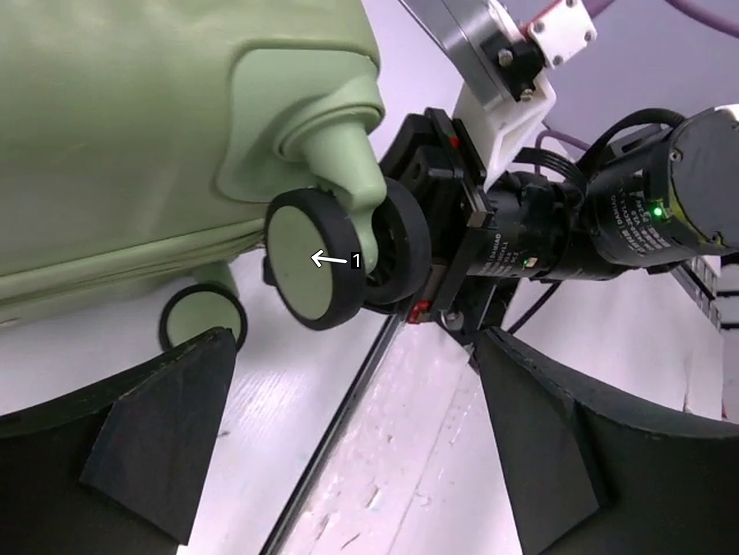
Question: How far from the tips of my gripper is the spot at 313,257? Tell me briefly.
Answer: Estimated at 49 mm.

